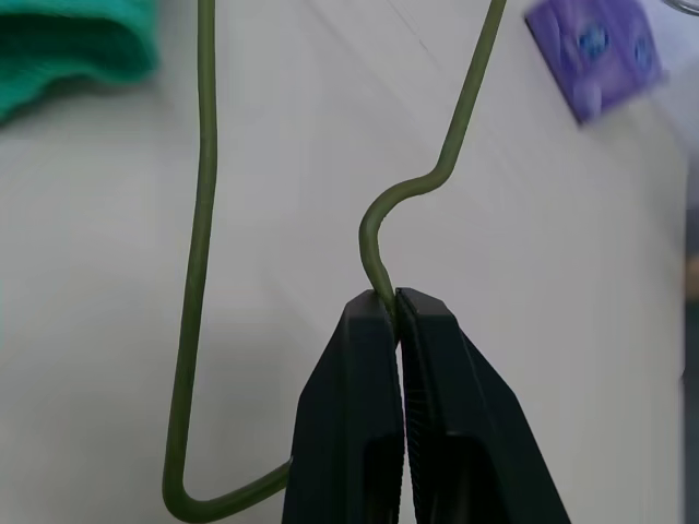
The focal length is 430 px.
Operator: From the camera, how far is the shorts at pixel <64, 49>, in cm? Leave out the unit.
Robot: 13
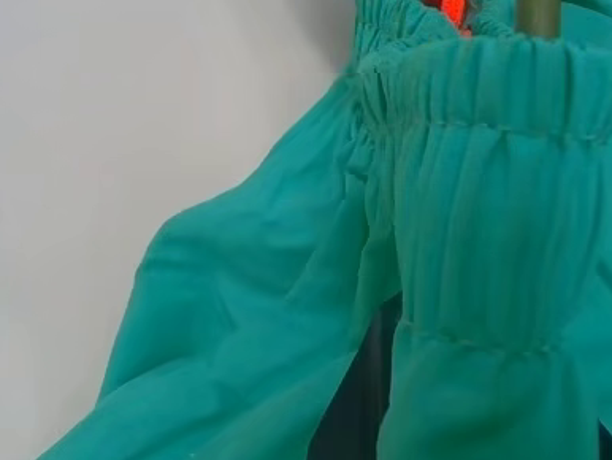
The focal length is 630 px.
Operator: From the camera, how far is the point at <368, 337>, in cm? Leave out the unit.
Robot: 7
